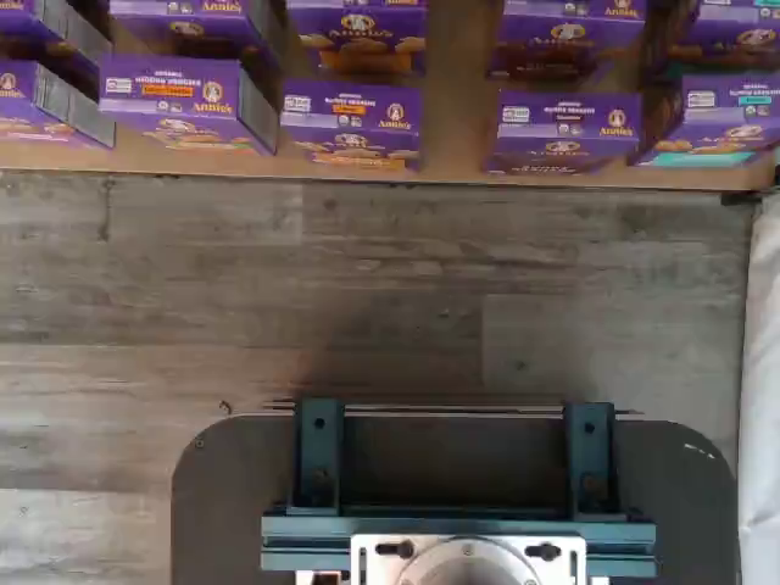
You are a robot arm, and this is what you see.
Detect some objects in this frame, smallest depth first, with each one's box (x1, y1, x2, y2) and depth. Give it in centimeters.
1. purple snack box: [486, 90, 641, 174], 72.1 cm
2. purple snack box: [637, 74, 780, 168], 72.2 cm
3. purple snack box: [100, 56, 278, 155], 72.5 cm
4. purple snack box: [282, 80, 422, 171], 72.8 cm
5. purple snack box: [0, 60, 116, 149], 74.3 cm
6. purple snack box: [661, 0, 780, 67], 75.1 cm
7. purple snack box: [490, 0, 646, 79], 77.6 cm
8. purple snack box: [0, 0, 112, 94], 78.0 cm
9. purple snack box: [288, 0, 428, 74], 79.6 cm

